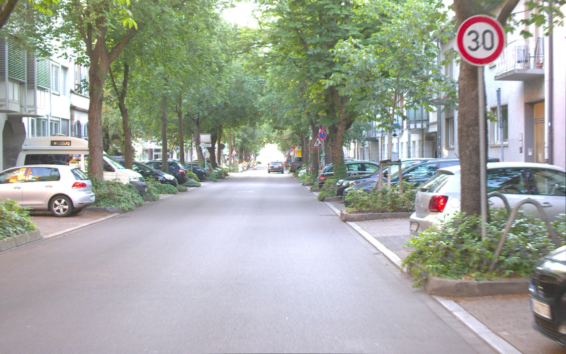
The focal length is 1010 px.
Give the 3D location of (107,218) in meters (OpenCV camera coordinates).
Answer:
(-4.88, 1.25, 28.40)

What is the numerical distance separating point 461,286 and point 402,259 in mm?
4557

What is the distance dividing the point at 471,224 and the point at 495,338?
13.4 ft

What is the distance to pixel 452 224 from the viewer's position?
550 inches

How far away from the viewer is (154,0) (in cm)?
2991

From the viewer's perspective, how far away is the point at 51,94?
147 feet

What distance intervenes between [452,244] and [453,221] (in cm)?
219

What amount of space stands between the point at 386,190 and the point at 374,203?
49cm

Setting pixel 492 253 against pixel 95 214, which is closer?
pixel 492 253

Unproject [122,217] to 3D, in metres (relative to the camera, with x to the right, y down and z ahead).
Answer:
(-4.44, 1.24, 28.33)

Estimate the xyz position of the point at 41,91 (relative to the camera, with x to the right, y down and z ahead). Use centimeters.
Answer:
(-1036, -353, 4361)

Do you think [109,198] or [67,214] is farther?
[109,198]

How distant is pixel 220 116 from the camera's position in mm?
77728

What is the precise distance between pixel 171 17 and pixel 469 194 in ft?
68.8

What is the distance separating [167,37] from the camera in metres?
37.2

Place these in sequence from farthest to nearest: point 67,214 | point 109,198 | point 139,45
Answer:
1. point 139,45
2. point 109,198
3. point 67,214

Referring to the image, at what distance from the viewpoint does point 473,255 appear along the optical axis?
12.3 metres

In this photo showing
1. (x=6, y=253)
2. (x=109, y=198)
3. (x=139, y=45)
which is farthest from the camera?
(x=139, y=45)

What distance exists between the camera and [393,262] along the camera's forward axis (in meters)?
15.7

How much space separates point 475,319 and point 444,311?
57 cm

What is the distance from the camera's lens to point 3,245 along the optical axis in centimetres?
1741

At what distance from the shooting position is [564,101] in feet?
98.8

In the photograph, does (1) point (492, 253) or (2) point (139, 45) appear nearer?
(1) point (492, 253)
